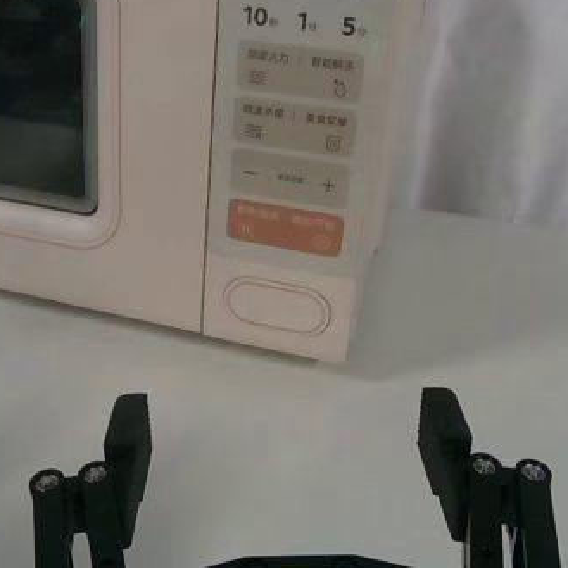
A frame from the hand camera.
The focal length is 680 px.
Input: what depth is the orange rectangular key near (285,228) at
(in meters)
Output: 0.340 m
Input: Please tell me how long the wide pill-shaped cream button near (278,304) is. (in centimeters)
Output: 5.7 cm
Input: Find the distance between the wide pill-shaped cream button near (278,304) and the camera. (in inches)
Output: 14.1 in
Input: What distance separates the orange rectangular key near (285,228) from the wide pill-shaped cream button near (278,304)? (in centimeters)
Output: 4.4 cm
